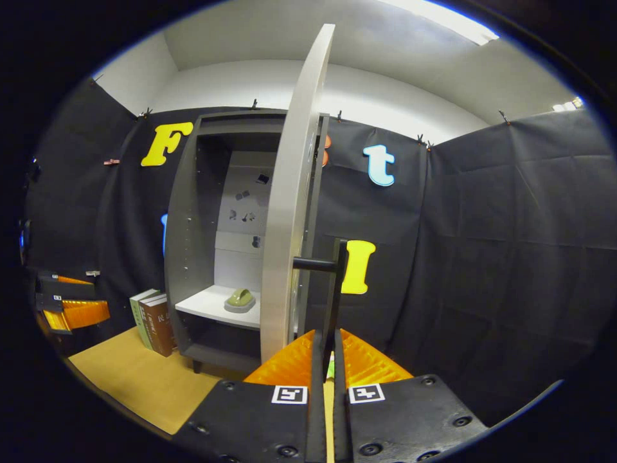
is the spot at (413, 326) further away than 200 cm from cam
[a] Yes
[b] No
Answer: [b]
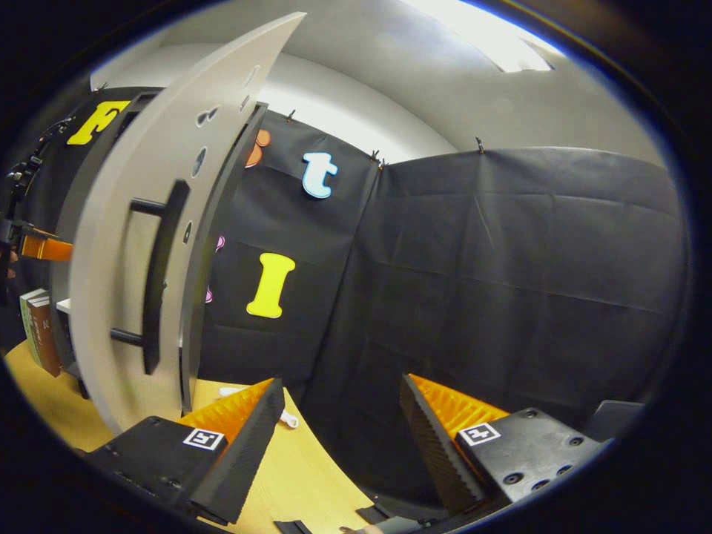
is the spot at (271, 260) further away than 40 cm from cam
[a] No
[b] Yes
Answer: [b]
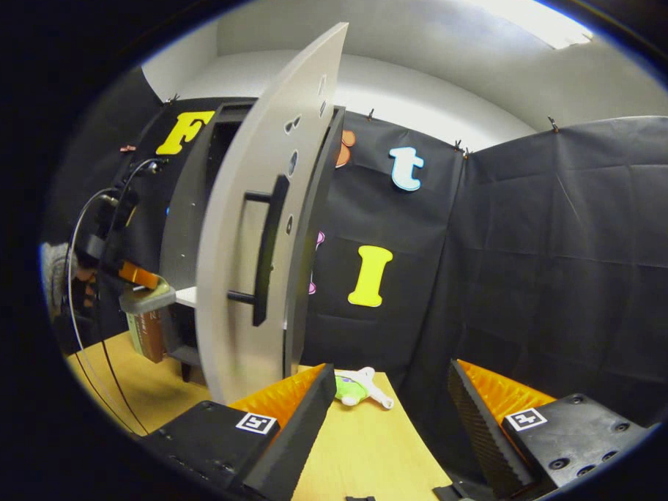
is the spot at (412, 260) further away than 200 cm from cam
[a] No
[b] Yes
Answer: [a]
